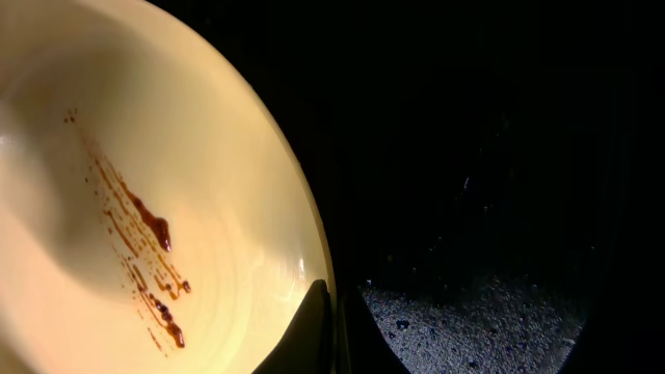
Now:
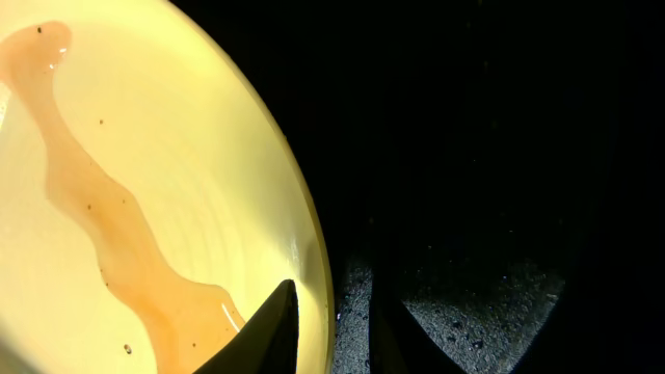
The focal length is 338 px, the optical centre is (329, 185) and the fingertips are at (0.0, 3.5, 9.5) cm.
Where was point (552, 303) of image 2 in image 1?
[568, 348]
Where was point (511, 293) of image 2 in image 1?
[528, 336]
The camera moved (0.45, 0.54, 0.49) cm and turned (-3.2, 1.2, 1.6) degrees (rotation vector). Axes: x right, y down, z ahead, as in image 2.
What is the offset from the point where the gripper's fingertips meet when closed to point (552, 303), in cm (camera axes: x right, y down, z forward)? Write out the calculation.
Match in image 1: (568, 348)
Lens distortion: small
Without the rotation = (568, 348) rotated by (3.2, -1.2, -1.6) degrees = (556, 317)
Shift in y = 317 - 303 = 14 px
Pixels from centre = 317 - 185 = 132 px
Depth = (focal length * move down - pixels from centre * move ahead) / shift = (338 * 0.54 - 132 * 0.49) / 14 = (182.52 - 64.68) / 14 = 117.84 / 14 = 8.4 cm
Right of the camera = (x - centre x) * depth / focal length = (552 - 329) * 8.4 / 338 = 5.5 cm
Down from the camera = (y - centre y) * depth / focal length = (303 - 185) * 8.4 / 338 = 2.9 cm
From the fingertips = (right, down, depth) - fingertips = (5.5, 2.9, 8.4) - (0.0, 3.5, 9.5) = (5.5, -0.6, -1.1) cm
Between the fingers? no
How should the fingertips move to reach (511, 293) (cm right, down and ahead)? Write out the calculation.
Match in image 1: (528, 336)
Lens distortion: small
Without the rotation = (528, 336) rotated by (3.2, -1.2, -1.6) degrees = (518, 307)
Shift in y = 307 - 293 = 14 px
Pixels from centre = 307 - 185 = 122 px
Depth = (focal length * move down - pixels from centre * move ahead) / shift = (338 * 0.54 - 122 * 0.49) / 14 = (182.52 - 59.78) / 14 = 122.74 / 14 = 8.8 cm
Right of the camera = (x - centre x) * depth / focal length = (511 - 329) * 8.8 / 338 = 4.7 cm
Down from the camera = (y - centre y) * depth / focal length = (293 - 185) * 8.8 / 338 = 2.8 cm
From the fingertips = (right, down, depth) - fingertips = (4.7, 2.8, 8.8) - (0.0, 3.5, 9.5) = (4.7, -0.7, -0.7) cm
Between the fingers? maybe
